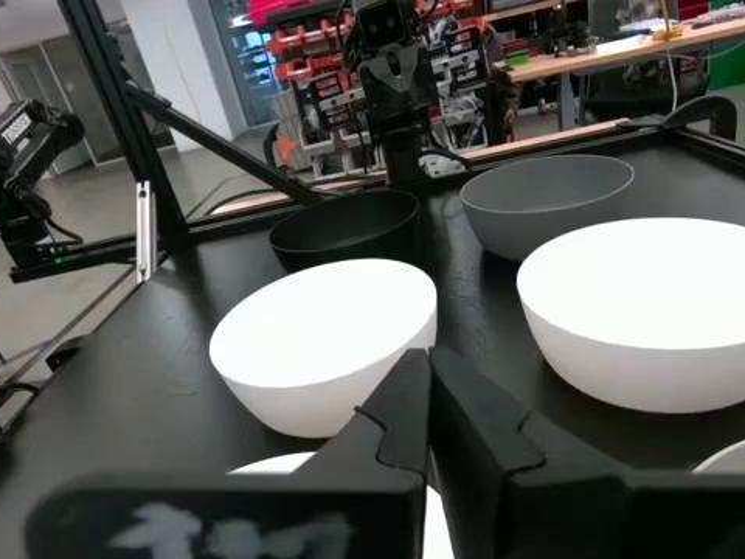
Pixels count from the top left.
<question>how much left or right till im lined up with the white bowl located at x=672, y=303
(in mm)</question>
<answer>193 millimetres right, approximately.</answer>
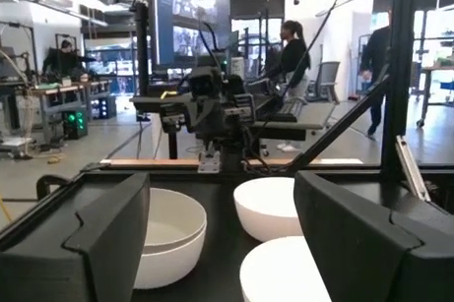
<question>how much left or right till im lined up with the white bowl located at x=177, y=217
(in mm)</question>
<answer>37 millimetres left, approximately.</answer>
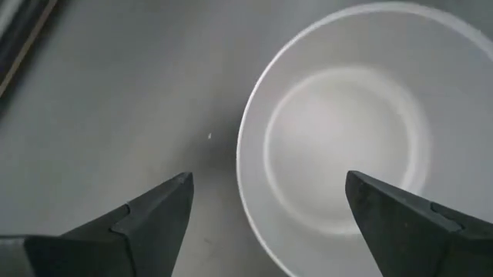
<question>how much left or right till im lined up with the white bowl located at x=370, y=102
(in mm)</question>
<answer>89 millimetres right, approximately.</answer>
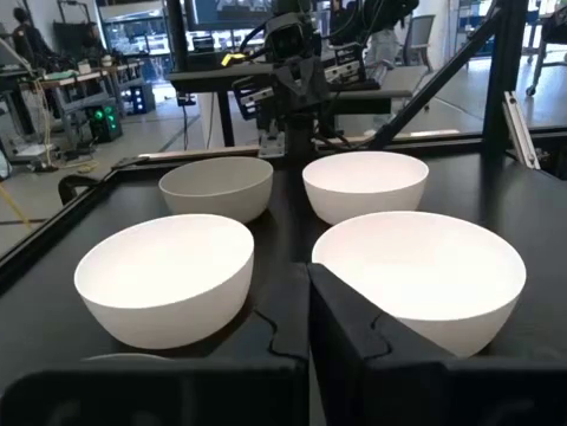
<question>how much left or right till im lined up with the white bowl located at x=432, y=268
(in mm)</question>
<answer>146 millimetres right, approximately.</answer>
